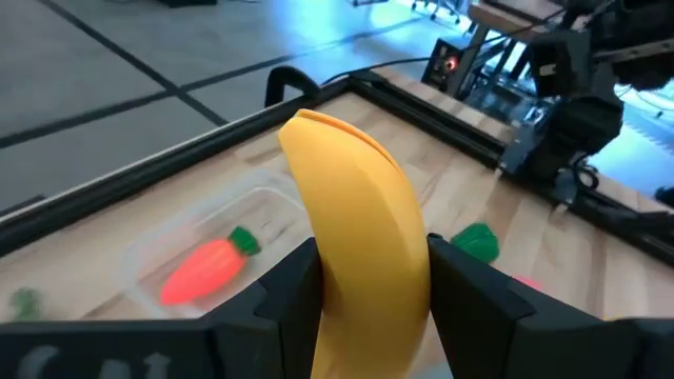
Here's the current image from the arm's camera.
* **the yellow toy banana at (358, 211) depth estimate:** 7.7 cm.
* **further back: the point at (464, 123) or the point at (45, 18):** The point at (45, 18).
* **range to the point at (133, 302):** 28.7 cm.
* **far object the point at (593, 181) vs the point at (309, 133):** The point at (593, 181).
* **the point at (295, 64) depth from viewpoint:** 262.5 cm.
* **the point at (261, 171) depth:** 44.0 cm.
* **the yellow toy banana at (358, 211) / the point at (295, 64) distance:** 275.7 cm.
